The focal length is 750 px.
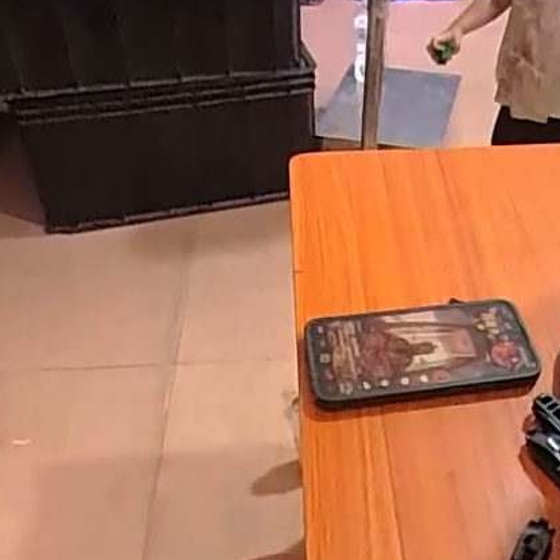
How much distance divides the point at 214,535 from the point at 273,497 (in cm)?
11.2

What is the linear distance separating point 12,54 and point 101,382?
65.8cm

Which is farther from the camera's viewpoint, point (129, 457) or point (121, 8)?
point (121, 8)

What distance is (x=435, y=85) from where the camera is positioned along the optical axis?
205.5 centimetres

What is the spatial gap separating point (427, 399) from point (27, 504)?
0.949 metres

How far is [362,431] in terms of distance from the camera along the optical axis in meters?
0.490

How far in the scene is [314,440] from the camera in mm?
488

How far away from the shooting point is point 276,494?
1204mm

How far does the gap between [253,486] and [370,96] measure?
35.54 inches

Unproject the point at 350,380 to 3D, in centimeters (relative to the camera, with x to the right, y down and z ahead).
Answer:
(4.9, 6.9, 51.4)

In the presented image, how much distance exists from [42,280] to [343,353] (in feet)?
3.991

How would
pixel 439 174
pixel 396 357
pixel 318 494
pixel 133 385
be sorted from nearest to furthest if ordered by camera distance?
pixel 318 494 → pixel 396 357 → pixel 439 174 → pixel 133 385

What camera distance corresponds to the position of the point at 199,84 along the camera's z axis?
1.651 meters

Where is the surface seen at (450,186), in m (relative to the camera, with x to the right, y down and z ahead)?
(0.164, -0.090, 0.710)

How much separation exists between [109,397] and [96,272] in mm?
339

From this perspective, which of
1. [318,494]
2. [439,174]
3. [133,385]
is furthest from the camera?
[133,385]

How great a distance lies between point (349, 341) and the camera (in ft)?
1.778

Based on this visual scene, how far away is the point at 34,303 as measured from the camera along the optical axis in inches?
62.58

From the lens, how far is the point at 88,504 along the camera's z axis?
126.0 cm

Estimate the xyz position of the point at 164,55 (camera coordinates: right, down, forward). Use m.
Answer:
(-0.224, -0.450, 1.586)

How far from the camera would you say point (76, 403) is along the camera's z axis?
1392 millimetres

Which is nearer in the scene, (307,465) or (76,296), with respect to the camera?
(307,465)

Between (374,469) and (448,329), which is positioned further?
(448,329)
